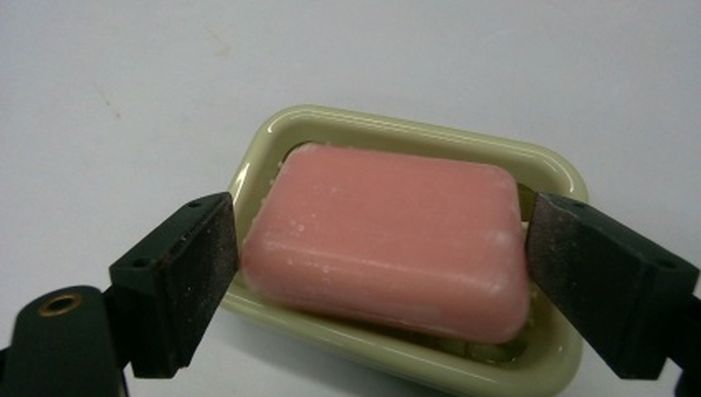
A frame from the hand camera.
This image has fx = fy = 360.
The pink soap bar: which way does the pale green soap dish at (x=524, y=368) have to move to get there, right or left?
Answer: left
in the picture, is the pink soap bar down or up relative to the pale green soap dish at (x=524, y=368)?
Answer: up
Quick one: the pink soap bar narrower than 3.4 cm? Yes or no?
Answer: no
